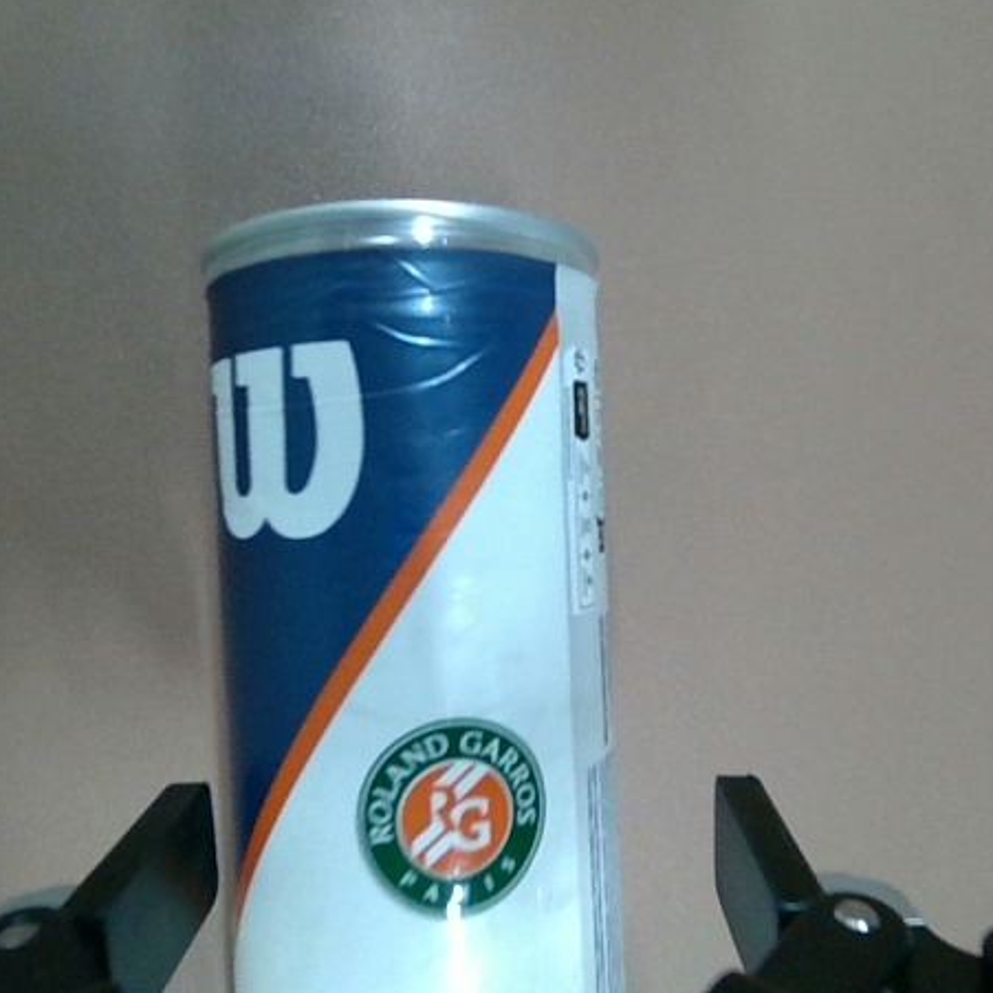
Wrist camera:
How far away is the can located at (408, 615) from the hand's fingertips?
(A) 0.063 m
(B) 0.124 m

(A) 0.063 m

